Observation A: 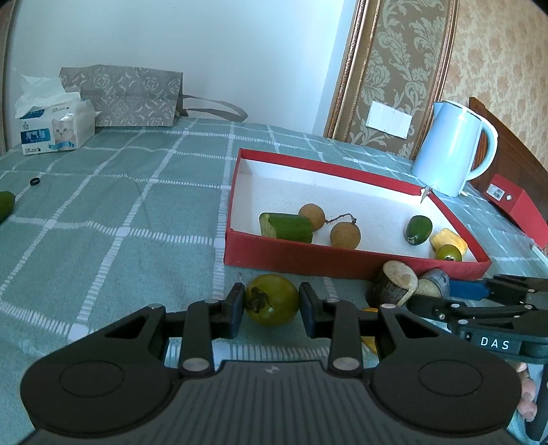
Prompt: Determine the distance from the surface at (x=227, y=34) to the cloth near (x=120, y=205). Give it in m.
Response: 0.669

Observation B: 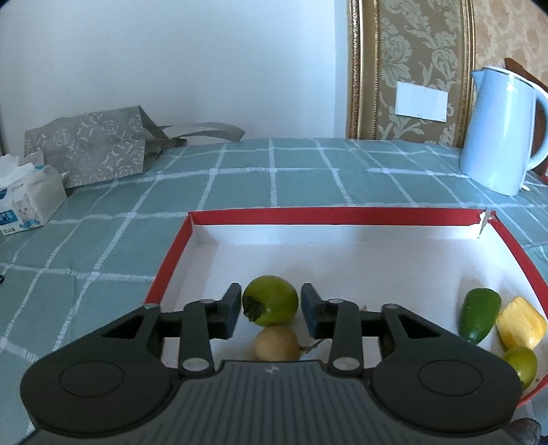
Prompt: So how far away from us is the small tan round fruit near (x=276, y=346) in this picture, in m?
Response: 0.129

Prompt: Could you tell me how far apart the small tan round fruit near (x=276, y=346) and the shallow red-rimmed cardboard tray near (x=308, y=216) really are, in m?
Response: 0.124

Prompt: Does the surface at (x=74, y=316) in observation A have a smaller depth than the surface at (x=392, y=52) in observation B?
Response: yes

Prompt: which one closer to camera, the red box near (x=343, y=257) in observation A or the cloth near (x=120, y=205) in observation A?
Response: red box

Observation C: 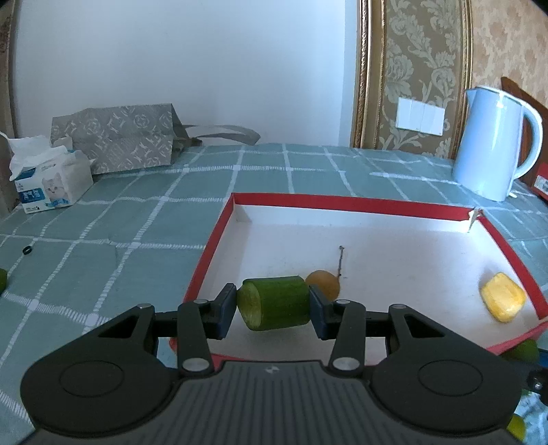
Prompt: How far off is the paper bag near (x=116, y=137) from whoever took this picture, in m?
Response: 0.404

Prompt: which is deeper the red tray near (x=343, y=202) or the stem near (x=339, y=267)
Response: red tray

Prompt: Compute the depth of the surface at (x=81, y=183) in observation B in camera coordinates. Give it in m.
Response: 0.357

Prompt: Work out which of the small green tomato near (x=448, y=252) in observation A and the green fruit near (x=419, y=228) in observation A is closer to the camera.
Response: small green tomato

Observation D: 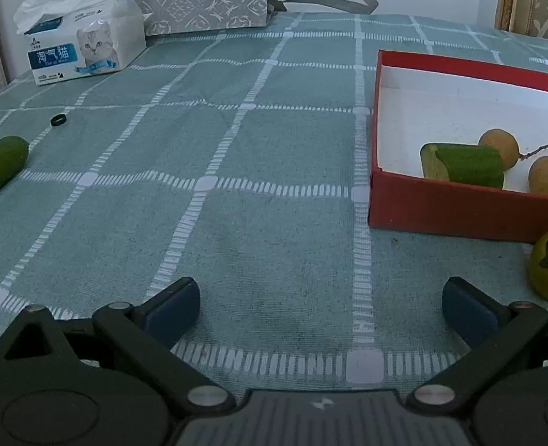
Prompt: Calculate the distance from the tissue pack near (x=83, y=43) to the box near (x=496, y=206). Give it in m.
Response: 0.430

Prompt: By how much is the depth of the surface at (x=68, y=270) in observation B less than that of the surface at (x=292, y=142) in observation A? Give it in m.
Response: 0.336

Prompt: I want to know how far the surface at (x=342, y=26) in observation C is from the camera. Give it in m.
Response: 0.545

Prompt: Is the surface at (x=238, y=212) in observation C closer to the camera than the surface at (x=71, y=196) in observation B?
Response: yes

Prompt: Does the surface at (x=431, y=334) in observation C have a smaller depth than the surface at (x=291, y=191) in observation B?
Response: yes

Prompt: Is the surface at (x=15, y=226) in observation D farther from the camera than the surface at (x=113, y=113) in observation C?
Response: no

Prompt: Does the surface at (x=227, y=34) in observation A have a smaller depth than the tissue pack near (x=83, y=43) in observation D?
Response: no

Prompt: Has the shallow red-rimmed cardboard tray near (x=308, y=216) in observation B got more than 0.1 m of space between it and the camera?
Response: yes

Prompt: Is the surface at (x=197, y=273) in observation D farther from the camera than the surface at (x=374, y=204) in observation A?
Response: no

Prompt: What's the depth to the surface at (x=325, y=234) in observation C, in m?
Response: 0.268

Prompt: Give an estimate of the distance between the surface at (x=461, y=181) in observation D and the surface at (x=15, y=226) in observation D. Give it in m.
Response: 0.259

